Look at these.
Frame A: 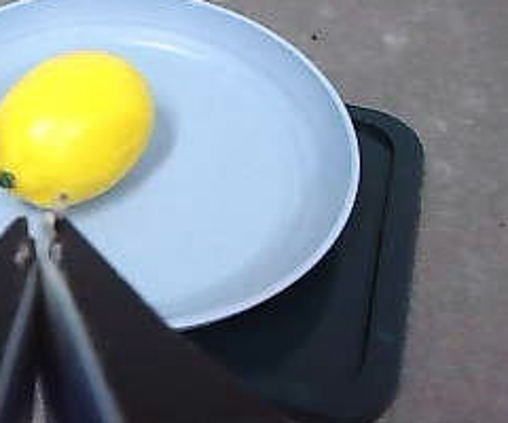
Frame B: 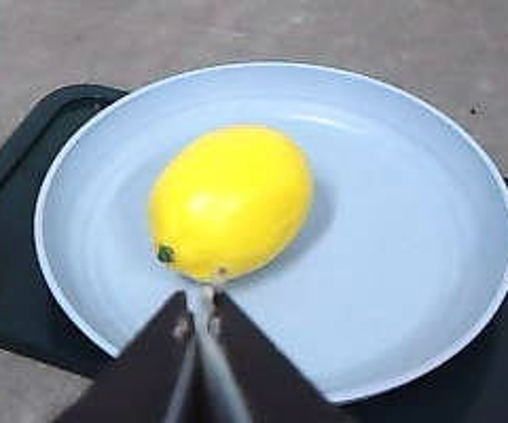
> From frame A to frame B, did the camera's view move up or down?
up
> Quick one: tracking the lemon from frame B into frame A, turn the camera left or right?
left
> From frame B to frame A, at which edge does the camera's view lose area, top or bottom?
top
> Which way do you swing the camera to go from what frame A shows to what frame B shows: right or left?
left
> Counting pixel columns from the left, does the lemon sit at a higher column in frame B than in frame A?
yes
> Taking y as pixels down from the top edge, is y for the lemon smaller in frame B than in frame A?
no
